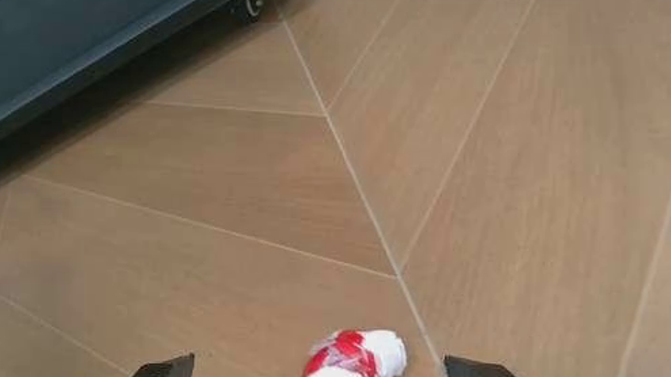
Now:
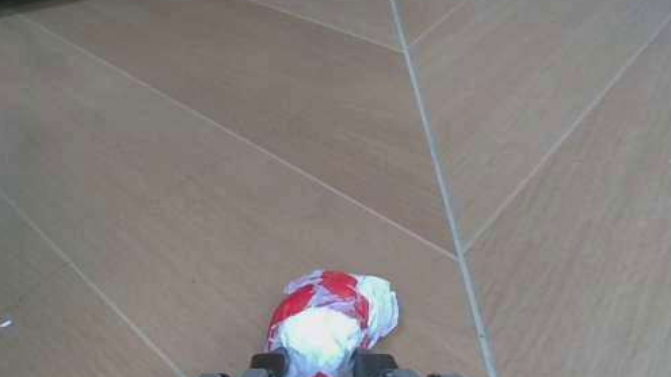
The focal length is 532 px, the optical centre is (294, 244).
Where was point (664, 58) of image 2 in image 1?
[523, 59]
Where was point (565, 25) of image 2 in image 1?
[444, 52]
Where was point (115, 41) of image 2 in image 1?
[103, 174]
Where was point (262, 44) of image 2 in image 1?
[215, 142]
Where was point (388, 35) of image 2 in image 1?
[309, 105]
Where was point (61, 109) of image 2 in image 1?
[78, 245]
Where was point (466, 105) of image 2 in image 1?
[380, 147]
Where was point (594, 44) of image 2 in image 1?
[468, 62]
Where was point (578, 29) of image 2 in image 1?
[454, 53]
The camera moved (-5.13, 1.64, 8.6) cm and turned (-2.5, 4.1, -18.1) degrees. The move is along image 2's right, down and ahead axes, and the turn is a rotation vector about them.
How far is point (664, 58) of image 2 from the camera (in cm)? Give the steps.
Match in image 1: (523, 59)
Lens distortion: small
Corrected for the turn = (523, 59) rotated by (2.5, -4.1, 18.1) degrees = (531, 113)
Shift in x = 531 - 664 = -133 px
Pixels from centre = 531 - 294 = 237 px
Depth = (focal length · move right - pixels from centre · move ahead) / shift = (532 · (-5.13) - 237 · 8.6) / (-133) = (-2729.16 - 2038.2) / (-133) = -4767.36 / (-133) = 35.8 cm
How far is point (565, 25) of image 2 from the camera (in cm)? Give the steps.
Match in image 1: (444, 52)
Lens distortion: small
Corrected for the turn = (444, 52) rotated by (2.5, -4.1, 18.1) degrees = (461, 80)
Shift in x = 461 - 565 = -104 px
Pixels from centre = 461 - 294 = 167 px
Depth = (focal length · move right - pixels from centre · move ahead) / shift = (532 · (-5.13) - 167 · 8.6) / (-104) = (-2729.16 - 1436.2) / (-104) = -4165.36 / (-104) = 40.1 cm
